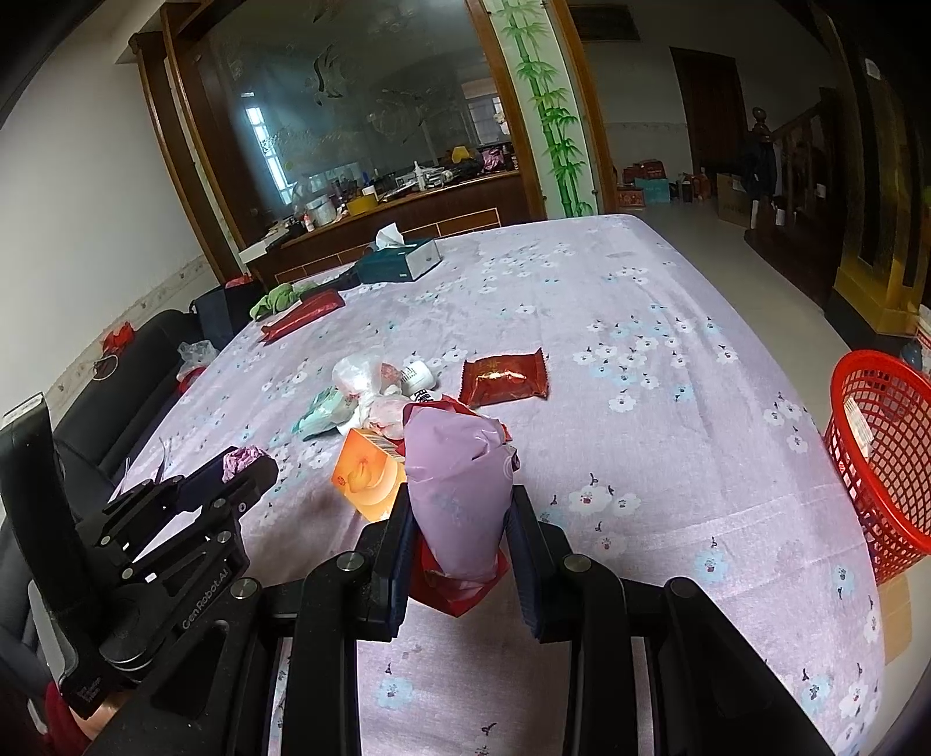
Input: Would pulling the purple wad toward the red wrapper mean dragging it to the left in the image?
Output: no
Input: If I tell someone to run a cable straight from the camera to one object, which needs less cable, the red wrapper or the purple wad?
Output: the red wrapper
Input: To crop this photo so the red wrapper is cut out but the purple wad stays in, which side should be trimmed: left or right?
Output: right
Input: In top-left-origin pixel coordinates, is the y of the purple wad minus the y of the red wrapper positive or negative?
Output: negative
